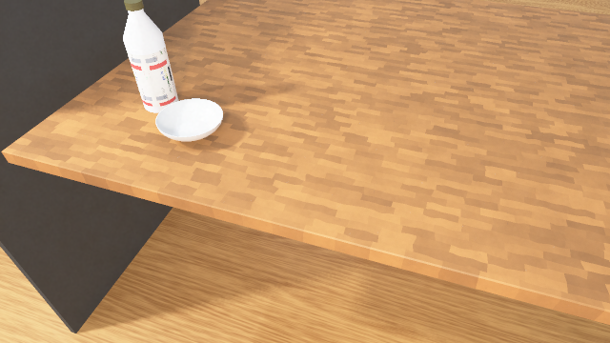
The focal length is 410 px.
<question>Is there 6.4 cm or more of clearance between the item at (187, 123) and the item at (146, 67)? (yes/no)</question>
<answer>No</answer>
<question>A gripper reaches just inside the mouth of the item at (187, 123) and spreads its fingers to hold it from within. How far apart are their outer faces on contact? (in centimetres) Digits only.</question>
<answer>12.0</answer>
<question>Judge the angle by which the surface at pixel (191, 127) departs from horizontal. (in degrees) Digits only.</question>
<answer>0</answer>
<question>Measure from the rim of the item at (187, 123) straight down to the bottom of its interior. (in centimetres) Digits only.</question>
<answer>3.0</answer>
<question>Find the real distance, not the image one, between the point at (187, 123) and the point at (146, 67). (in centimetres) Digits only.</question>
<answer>12.5</answer>
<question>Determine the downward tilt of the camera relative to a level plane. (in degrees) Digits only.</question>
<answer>43</answer>
